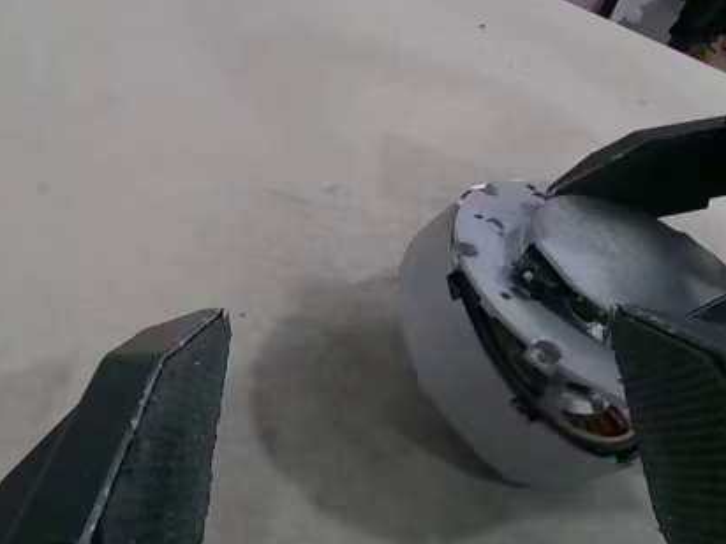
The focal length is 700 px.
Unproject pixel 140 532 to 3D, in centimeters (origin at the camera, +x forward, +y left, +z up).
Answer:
(6.8, 2.2, -2.6)

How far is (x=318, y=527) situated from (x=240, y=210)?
12.3 cm

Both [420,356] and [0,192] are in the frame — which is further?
[0,192]

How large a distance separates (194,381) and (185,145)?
19.9 cm

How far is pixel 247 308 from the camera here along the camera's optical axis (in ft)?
0.702

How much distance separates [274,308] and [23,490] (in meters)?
0.154

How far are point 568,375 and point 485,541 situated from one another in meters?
0.051

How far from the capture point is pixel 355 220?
0.860ft

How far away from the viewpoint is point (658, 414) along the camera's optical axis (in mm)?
93

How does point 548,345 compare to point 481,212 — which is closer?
point 548,345

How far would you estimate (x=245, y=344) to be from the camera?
0.665ft

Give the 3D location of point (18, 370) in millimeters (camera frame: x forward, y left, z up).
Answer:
(177, 89, -26)

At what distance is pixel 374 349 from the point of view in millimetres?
214

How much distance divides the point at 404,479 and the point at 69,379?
3.57 inches

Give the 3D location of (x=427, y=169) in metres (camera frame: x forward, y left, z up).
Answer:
(0.304, -0.028, 0.044)

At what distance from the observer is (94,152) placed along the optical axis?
255 mm

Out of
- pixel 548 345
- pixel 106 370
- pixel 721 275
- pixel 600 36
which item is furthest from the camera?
pixel 600 36

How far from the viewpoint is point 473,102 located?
37.2cm

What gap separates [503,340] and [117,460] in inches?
4.41

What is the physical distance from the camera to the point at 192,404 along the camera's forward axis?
0.286ft

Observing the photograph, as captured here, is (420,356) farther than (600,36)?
No

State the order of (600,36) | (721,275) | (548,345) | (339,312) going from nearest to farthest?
(548,345)
(721,275)
(339,312)
(600,36)

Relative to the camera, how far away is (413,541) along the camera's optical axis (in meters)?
0.168
